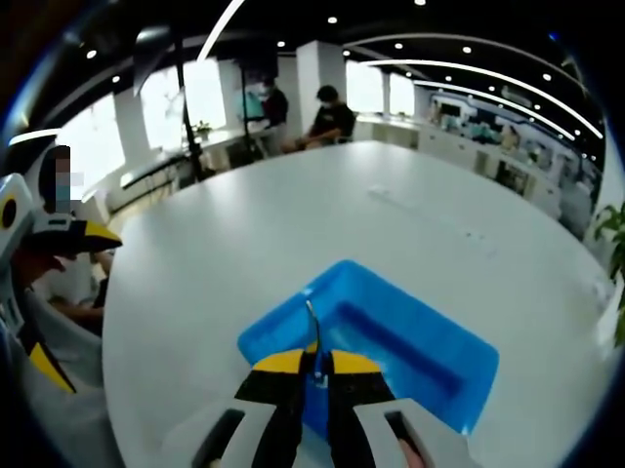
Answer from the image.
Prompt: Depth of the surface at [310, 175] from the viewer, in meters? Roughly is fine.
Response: 0.53

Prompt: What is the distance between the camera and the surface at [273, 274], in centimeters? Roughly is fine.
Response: 26

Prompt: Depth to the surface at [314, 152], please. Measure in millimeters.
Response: 760

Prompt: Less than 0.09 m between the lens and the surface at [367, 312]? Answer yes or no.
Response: no

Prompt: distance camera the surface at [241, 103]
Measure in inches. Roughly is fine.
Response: 52

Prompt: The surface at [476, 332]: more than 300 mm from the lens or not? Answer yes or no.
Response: no

